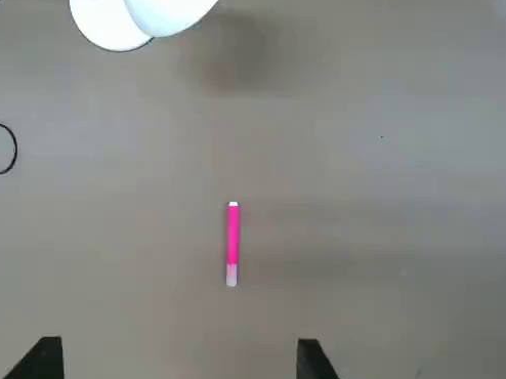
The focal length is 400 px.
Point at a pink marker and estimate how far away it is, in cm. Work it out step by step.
Location: (233, 243)
Edge pixels: (232, 286), (233, 202)
Size in the image = √((233 - 232)² + (286 - 202)²) = 84 px
True size ≈ 13.2 cm
Distance from the camera = focal length · true size / size in the image = 400 · 13.2 / 84 = 62.9 cm
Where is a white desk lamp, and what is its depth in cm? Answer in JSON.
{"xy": [145, 6], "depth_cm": 32.6}
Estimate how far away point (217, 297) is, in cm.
63.4
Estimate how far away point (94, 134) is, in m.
0.602
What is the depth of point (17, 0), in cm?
57.6
